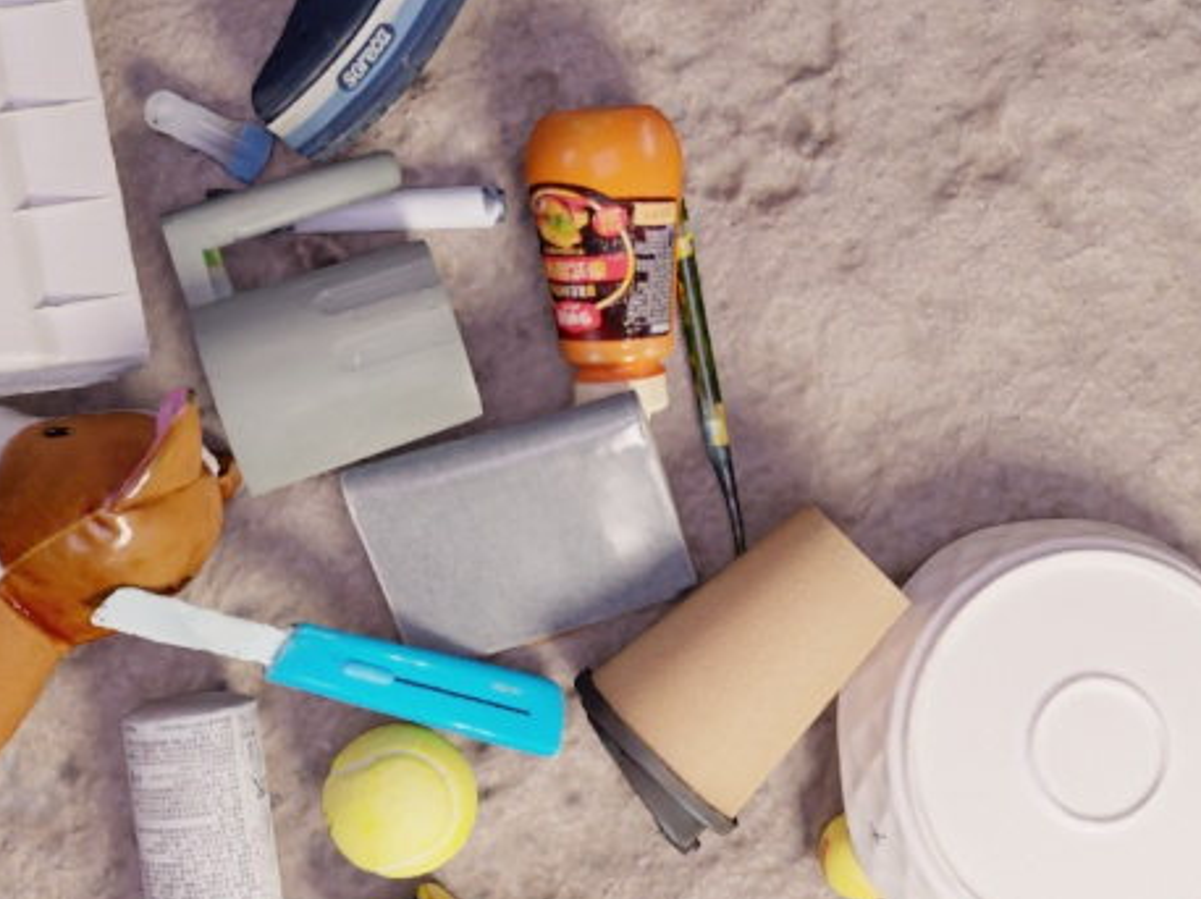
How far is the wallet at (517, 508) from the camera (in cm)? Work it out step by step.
Opposite edges: (373, 576), (669, 486)
Real span parallel to the image plane ≈ 13.1 cm
Span in pixels = √((669 − 373)² + (576 − 486)²) = 309 px
Focal length ≈ 2410 px
Distance from the camera = focal length × real span / span in pixels = 2410 × 13.1 / 309 = 102.2 cm
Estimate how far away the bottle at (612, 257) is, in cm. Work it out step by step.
Opposite edges: (598, 107), (598, 399)
Real span parallel to the image plane ≈ 12.3 cm
Span in pixels = 399 − 107 = 292 px
Distance from the camera = focal length × real span / span in pixels = 2410 × 12.3 / 292 = 101.5 cm
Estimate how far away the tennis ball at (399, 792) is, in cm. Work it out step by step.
Opposite edges: (399, 722), (399, 880)
Real span parallel to the image plane ≈ 6.7 cm
Span in pixels = 880 − 722 = 158 px
Distance from the camera = focal length × real span / span in pixels = 2410 × 6.7 / 158 = 102.2 cm
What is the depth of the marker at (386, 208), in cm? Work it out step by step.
Opposite edges: (299, 221), (506, 213)
Real span parallel to the image plane ≈ 8.9 cm
Span in pixels = √((506 − 299)² + (221 − 213)²) = 207 px
Distance from the camera = focal length × real span / span in pixels = 2410 × 8.9 / 207 = 103.6 cm
